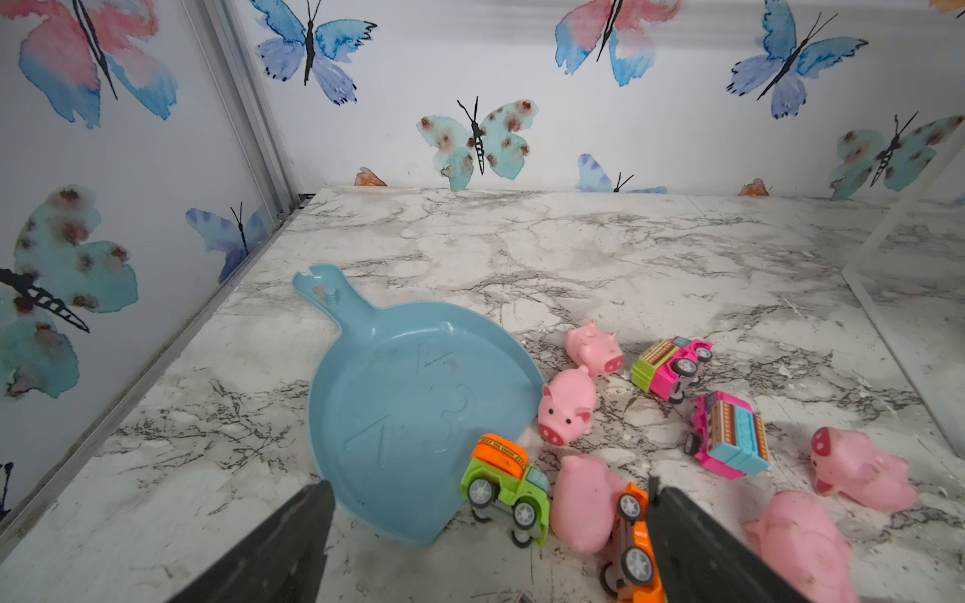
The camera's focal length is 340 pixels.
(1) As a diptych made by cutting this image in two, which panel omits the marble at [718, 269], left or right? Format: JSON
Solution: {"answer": "left"}
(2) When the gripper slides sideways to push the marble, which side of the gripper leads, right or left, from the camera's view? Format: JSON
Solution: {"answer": "right"}
